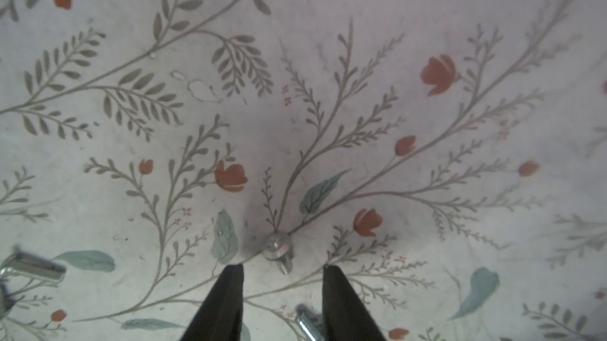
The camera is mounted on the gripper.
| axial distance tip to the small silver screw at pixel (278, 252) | 12 mm. |
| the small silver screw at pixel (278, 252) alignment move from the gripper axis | Left by 2 mm; up by 0 mm. |
